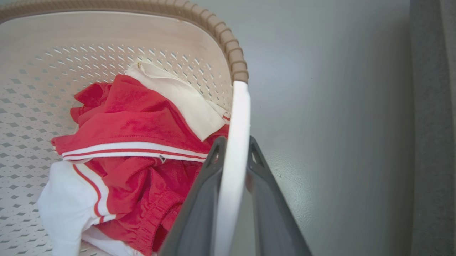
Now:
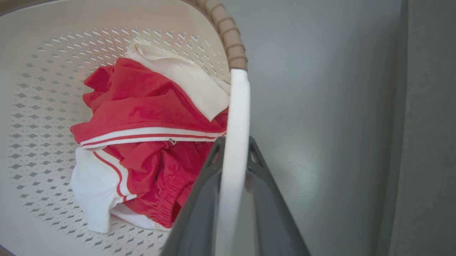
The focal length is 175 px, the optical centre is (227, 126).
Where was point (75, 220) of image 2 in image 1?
[37, 244]
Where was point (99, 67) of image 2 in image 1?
[94, 82]
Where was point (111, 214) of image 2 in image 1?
[82, 239]
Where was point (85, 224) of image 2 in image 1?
[49, 249]
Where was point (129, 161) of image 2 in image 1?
[113, 177]
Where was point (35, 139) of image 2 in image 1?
[9, 149]
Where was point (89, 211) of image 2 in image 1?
[57, 233]
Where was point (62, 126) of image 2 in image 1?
[41, 139]
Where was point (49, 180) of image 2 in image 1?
[15, 196]
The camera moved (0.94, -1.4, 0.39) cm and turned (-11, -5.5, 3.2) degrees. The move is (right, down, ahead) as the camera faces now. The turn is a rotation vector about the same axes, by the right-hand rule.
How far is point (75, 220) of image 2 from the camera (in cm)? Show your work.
In image 1: (37, 244)
Lens distortion: too large to triangulate
Estimated depth ≈ 17.5 cm
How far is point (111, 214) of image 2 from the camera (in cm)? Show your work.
In image 1: (82, 239)
Lens distortion: too large to triangulate
Estimated depth ≈ 17.7 cm
